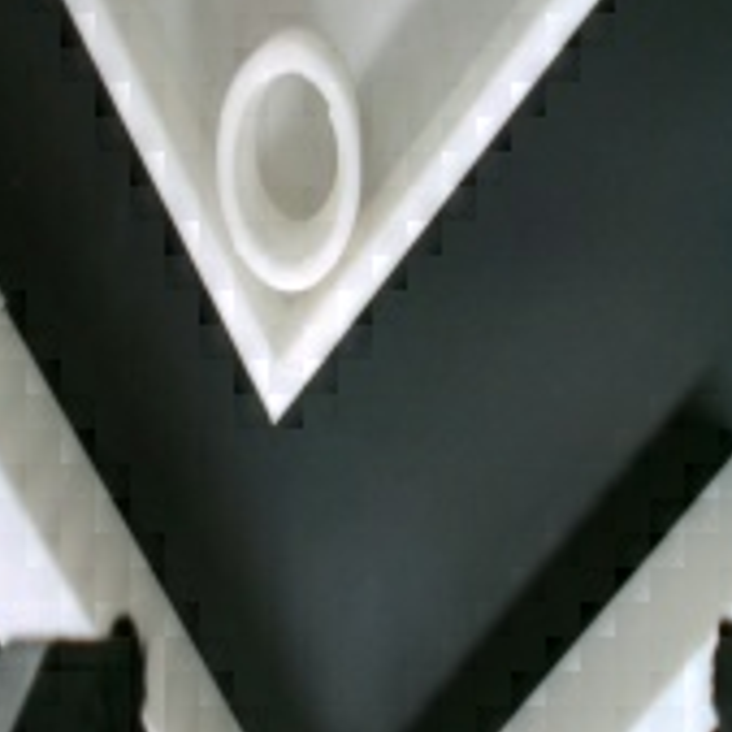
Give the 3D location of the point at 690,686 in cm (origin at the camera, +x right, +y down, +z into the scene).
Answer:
(8.8, 4.9, 18.7)

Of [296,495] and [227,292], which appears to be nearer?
[227,292]

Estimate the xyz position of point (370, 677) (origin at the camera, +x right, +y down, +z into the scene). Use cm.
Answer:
(0.1, 5.5, 21.6)

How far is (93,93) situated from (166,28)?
0.02m

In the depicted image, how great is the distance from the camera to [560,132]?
0.18 metres

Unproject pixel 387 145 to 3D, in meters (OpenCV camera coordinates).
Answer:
(0.006, -0.034, 0.185)

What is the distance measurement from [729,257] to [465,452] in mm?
81

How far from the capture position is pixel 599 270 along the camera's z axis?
0.19 metres

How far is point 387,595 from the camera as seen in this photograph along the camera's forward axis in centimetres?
21.1

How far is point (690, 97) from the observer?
0.18 m

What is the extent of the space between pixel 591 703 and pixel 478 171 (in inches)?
3.66

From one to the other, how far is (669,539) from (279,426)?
0.12 meters

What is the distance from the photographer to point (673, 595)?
0.646ft

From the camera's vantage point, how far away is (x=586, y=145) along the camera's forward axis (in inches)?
7.33

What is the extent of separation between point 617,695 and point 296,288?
4.43 inches

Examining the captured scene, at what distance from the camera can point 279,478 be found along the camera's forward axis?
0.20m

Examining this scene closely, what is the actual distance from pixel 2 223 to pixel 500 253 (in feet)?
0.45

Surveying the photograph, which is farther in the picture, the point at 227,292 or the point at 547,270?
the point at 547,270

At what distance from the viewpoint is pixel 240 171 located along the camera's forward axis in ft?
0.56

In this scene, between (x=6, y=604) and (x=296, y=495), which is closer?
(x=6, y=604)

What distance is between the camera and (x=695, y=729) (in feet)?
0.62
